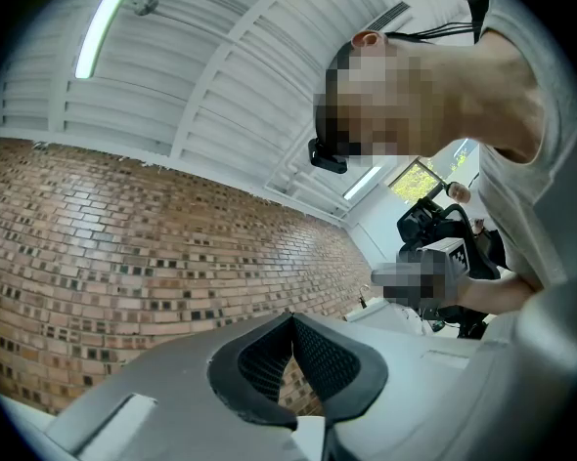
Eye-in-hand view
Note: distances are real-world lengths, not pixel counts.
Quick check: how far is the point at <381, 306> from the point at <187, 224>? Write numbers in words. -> one hundred seventy centimetres
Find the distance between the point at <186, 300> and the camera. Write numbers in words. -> sixty-five centimetres
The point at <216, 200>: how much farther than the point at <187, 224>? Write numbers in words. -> thirty-six centimetres
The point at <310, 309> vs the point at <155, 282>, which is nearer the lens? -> the point at <155, 282>
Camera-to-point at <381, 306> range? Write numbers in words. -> one hundred seven centimetres
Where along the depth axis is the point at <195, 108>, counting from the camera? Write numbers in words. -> one hundred three centimetres
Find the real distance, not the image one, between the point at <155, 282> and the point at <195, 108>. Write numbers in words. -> one hundred fifty-two centimetres
